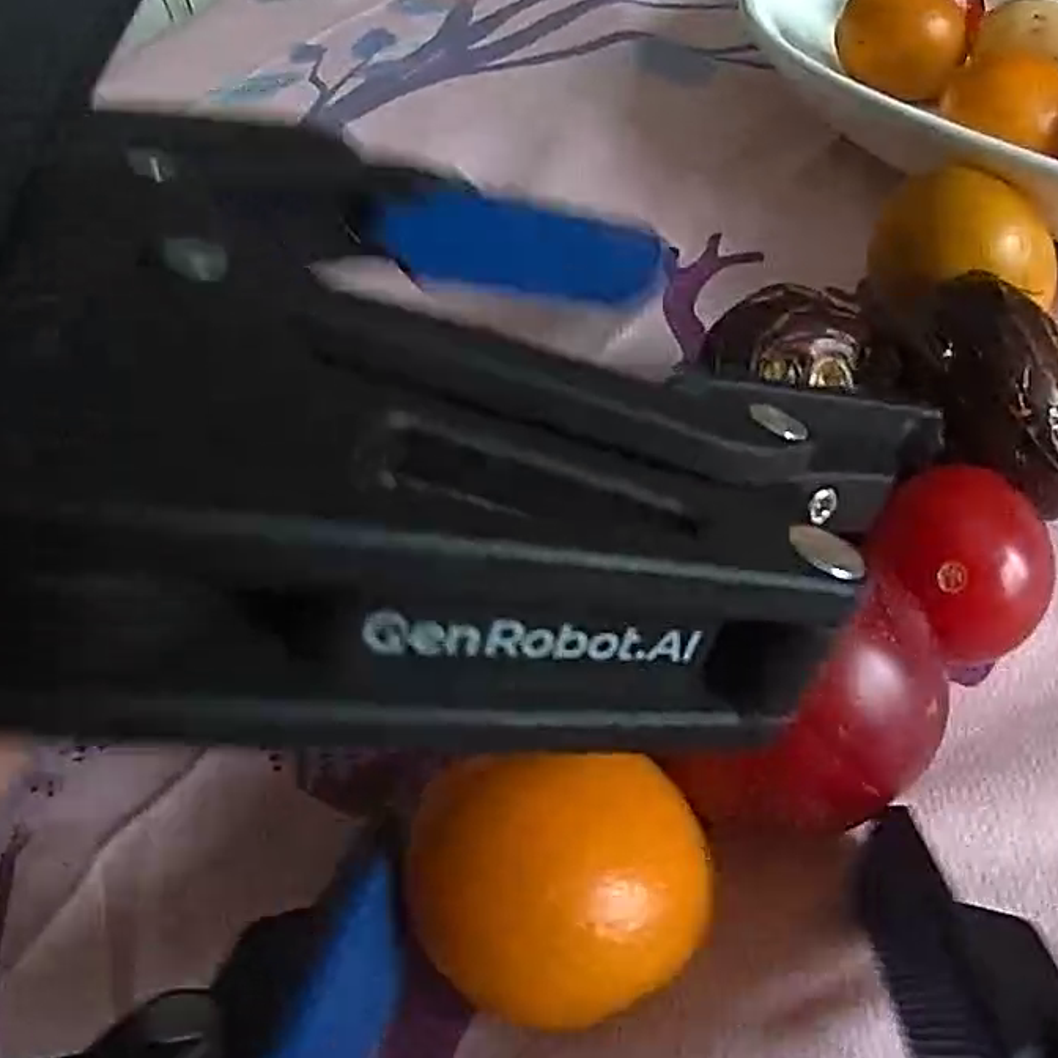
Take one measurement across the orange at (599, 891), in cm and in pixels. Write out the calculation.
Real size ≈ 3.4 cm
Endpoints: (405, 891), (710, 891)
Apparent size = 710 - 405 = 305 px
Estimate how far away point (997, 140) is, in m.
0.168
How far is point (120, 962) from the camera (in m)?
0.126
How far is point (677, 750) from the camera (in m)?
0.086
